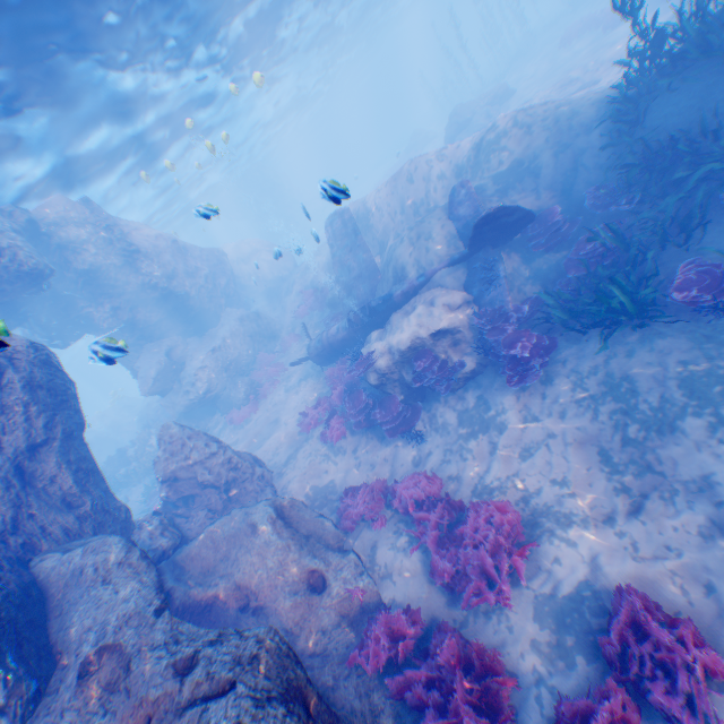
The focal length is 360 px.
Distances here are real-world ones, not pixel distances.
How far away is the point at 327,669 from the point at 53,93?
17454 mm

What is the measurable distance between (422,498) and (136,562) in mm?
5981

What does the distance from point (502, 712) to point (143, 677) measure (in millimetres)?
4567

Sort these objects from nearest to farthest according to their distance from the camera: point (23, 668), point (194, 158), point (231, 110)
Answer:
point (23, 668) → point (231, 110) → point (194, 158)

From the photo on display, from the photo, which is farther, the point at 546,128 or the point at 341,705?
the point at 546,128

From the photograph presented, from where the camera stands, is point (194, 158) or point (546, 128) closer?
point (546, 128)

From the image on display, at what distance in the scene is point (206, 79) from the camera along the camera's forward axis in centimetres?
1942

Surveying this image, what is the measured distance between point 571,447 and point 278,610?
6.97 meters

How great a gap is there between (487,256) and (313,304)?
13.5 meters

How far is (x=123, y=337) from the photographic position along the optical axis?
20.3 metres

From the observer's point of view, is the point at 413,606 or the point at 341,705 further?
the point at 413,606

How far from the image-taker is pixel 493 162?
12.8 meters

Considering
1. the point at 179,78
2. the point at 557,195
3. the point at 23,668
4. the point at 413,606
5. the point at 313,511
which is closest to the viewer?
the point at 23,668

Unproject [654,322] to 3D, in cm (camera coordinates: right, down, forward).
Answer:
(612, -82, 758)

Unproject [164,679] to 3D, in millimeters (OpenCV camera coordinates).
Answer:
(-2360, 3794, 4328)

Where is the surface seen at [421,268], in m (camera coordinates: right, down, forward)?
(2.04, -3.20, 12.42)

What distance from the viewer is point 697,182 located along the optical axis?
761 cm

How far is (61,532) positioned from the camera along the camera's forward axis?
24.2ft

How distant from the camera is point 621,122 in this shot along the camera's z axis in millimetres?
9031

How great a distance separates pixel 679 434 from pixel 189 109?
26.3m

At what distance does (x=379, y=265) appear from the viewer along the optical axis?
1714 cm

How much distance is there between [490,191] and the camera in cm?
1220

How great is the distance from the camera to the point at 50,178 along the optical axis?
1526 centimetres
